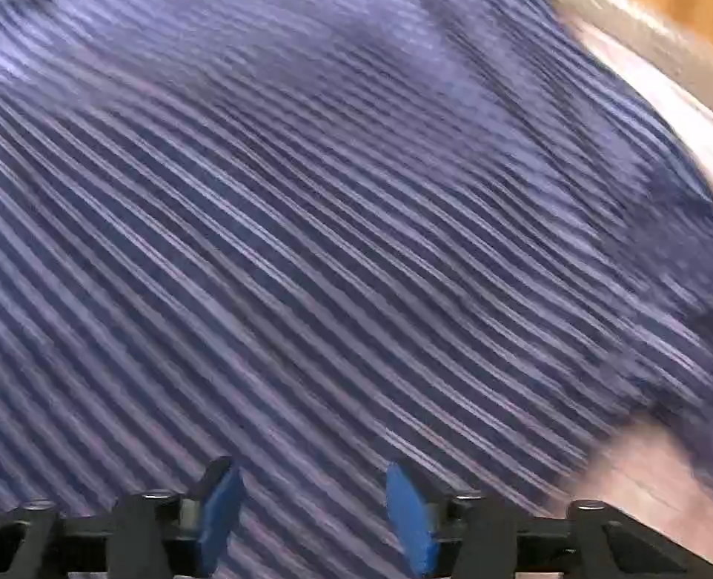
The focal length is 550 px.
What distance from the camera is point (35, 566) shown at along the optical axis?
6.3cm

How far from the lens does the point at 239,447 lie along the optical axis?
0.193 m

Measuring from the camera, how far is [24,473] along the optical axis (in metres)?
0.171

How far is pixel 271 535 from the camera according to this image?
178 millimetres

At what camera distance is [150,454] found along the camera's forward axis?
18.6 centimetres

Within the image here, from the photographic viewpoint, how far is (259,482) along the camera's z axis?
0.188 metres
